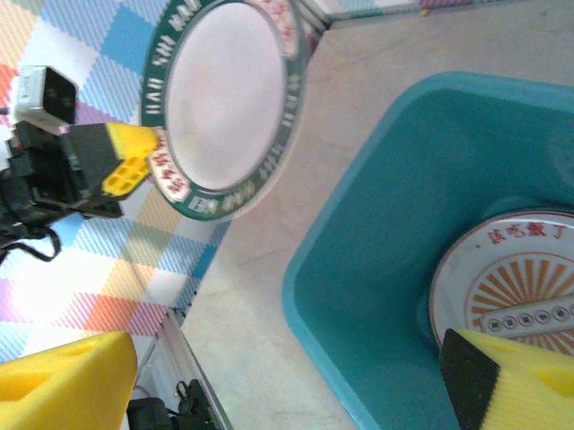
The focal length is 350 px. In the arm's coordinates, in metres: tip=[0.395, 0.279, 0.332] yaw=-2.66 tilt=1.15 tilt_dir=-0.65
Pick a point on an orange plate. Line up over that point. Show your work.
Orange plate: at (520, 287)
Spot straight below the gripper: (548, 391)
Error right in the image ≈ 0.010 m, ignoring height (the point only appears left of the landing spot because of the viewpoint)
Error up in the image ≈ 0.083 m
Image right, in the arm's axes = (cos(yaw), sin(yaw)) = (cos(-2.66), sin(-2.66)) = (-0.886, -0.463)
Image up, in the arm's axes = (-sin(yaw), cos(yaw)) = (0.463, -0.886)
Move = error right × image right + error up × image up = 0.010 × (-0.886, -0.463) + 0.083 × (0.463, -0.886) = (0.030, -0.078) m
Goal = tip + move = (0.395, 0.279) + (0.030, -0.078) = (0.425, 0.201) m
Length of the move = √(0.030² + (-0.078)²) = 0.084 m
Already lined up (within 0.02 m)? 0.084 ≥ 0.02, so no
